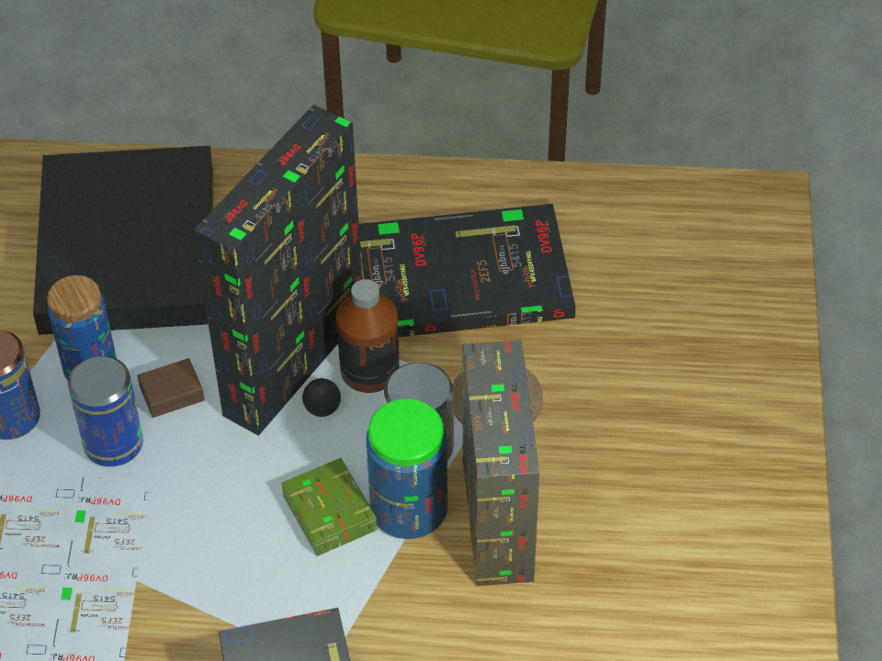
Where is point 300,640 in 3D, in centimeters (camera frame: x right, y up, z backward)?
(-13.9, -30.7, -205.5)

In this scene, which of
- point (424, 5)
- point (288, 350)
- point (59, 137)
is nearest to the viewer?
point (288, 350)

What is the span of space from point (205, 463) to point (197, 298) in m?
0.204

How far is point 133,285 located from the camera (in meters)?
2.380

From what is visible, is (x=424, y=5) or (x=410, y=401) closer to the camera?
(x=410, y=401)

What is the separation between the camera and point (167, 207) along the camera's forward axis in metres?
2.453

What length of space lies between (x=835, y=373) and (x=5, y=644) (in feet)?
5.666

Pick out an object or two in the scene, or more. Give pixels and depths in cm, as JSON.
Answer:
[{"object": "box", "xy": [329, 507], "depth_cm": 220.6}, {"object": "bottle", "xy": [367, 338], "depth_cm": 225.6}]

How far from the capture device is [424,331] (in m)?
2.381

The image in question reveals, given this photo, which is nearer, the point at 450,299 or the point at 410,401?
the point at 410,401

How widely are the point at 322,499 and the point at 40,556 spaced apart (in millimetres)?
305

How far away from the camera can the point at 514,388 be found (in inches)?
81.96

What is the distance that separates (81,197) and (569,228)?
0.581 metres

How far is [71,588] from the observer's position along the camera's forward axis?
2.180 meters

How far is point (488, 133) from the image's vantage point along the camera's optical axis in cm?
378.7

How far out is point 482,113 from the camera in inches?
150.33

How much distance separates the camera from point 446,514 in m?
2.224

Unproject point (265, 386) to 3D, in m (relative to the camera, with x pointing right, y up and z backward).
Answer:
(-0.191, -0.061, -2.255)
